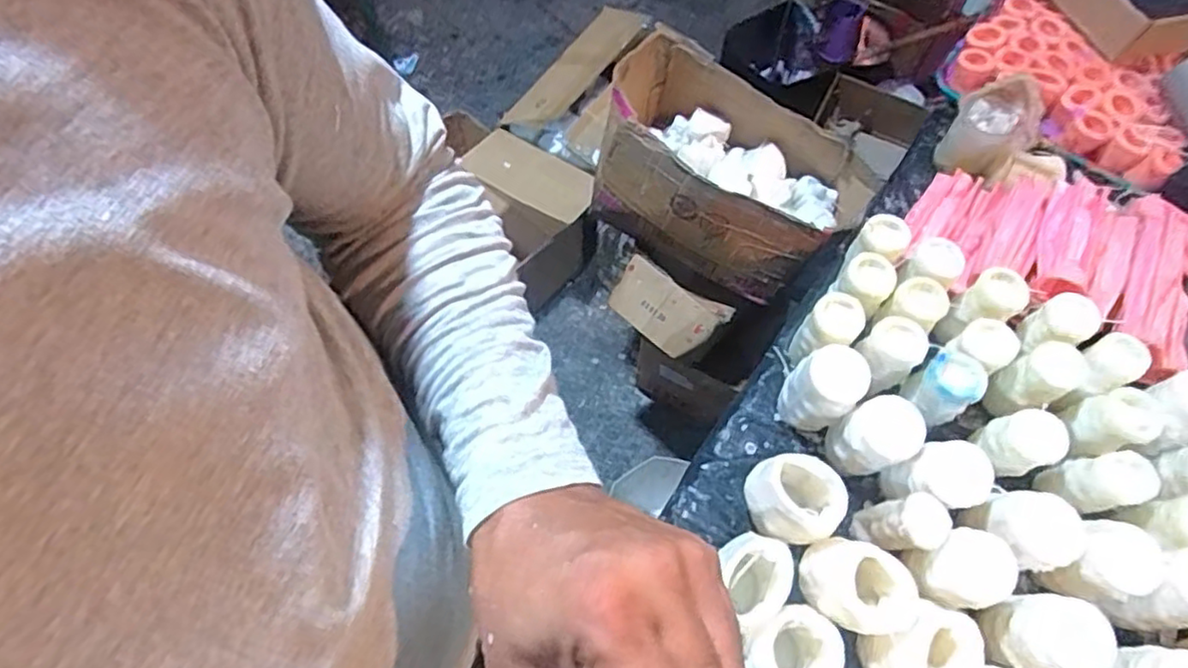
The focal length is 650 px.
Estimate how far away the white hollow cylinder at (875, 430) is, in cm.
64.6
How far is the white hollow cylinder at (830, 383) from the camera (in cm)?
66.3
